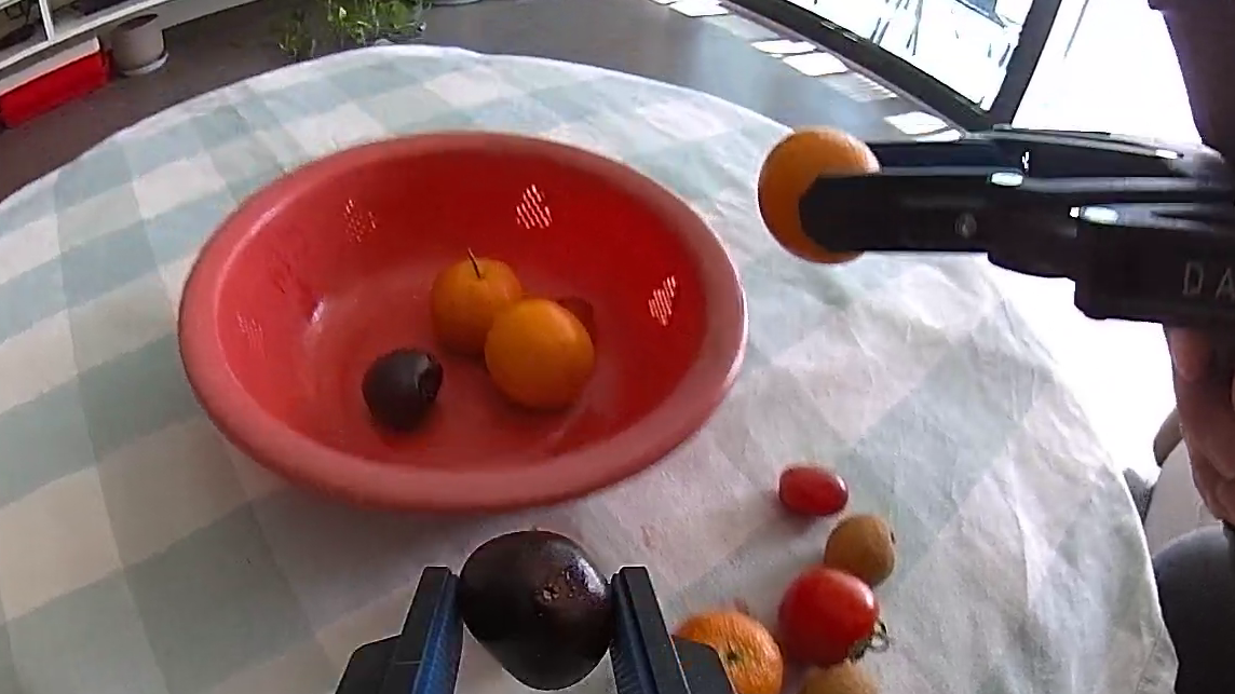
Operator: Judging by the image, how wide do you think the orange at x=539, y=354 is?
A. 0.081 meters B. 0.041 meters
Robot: B.
